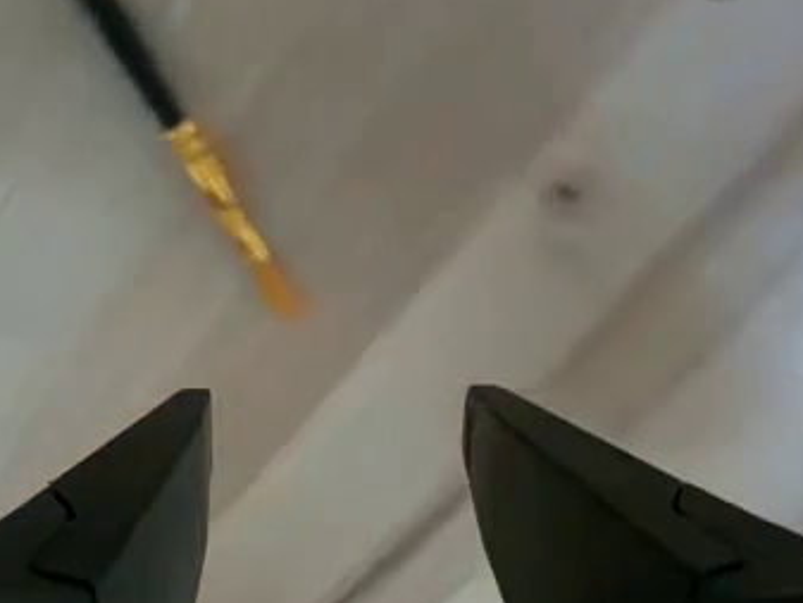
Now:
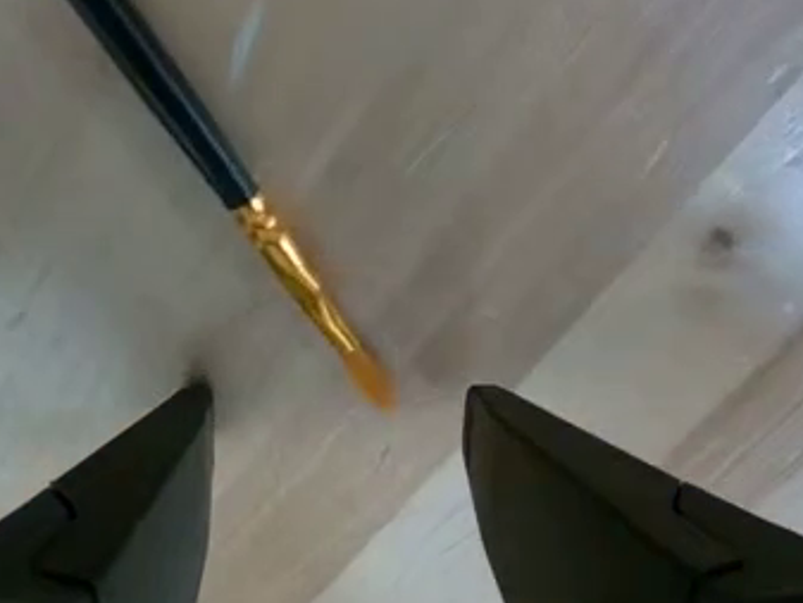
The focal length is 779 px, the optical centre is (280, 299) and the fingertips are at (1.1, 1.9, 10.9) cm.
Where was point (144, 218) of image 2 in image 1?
[101, 133]
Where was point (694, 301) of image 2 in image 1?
[547, 248]
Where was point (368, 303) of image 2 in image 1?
[276, 220]
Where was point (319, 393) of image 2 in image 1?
[239, 297]
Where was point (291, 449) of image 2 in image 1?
[215, 346]
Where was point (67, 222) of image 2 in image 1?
[44, 134]
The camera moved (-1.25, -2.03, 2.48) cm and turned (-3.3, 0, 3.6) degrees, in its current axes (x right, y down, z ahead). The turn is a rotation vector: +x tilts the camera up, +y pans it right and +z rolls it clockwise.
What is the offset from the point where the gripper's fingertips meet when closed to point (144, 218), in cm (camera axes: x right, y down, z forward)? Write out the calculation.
Same point in image 1: (101, 133)
Lens distortion: small
Without the rotation = (101, 133) rotated by (3.3, 0, -3.6) degrees = (87, 97)
Disparity in y = 97 - 218 = -121 px
Pixels from centre = 97 - 299 = -202 px
Depth = (focal length · move down - pixels from centre · move ahead) / disparity = (779 · (-2.03) - (-202) · 2.48) / (-121) = (-1581.37 - (-500.96)) / (-121) = -1080.41 / (-121) = 8.9 cm
Right of the camera = (x - centre x) · depth / focal length = (144 - 280) · 8.9 / 779 = -1.6 cm
Down from the camera = (y - centre y) · depth / focal length = (218 - 299) · 8.9 / 779 = -0.9 cm
Offset = (right, down, depth) - fingertips = (-1.6, -0.9, 8.9) - (1.1, 1.9, 10.9) = (-2.7, -2.8, -2.0) cm
Would the fingertips close on that exact spot? no
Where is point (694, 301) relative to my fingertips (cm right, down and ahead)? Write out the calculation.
Same point in image 1: (547, 248)
Lens distortion: small
Without the rotation = (547, 248) rotated by (3.3, 0, -3.6) degrees = (543, 186)
Disparity in x = 543 - 694 = -151 px
Pixels from centre = 543 - 280 = 263 px
Depth = (focal length · move right - pixels from centre · move ahead) / disparity = (779 · (-1.25) - 263 · 2.48) / (-151) = (-973.75 - 652.24) / (-151) = -1625.99 / (-151) = 10.8 cm
Right of the camera = (x - centre x) · depth / focal length = (694 - 280) · 10.8 / 779 = 5.7 cm
Down from the camera = (y - centre y) · depth / focal length = (301 - 299) · 10.8 / 779 = 0.0 cm
Offset = (right, down, depth) - fingertips = (5.7, 0.0, 10.8) - (1.1, 1.9, 10.9) = (4.6, -1.9, -0.1) cm
Would the fingertips close on that exact spot? maybe
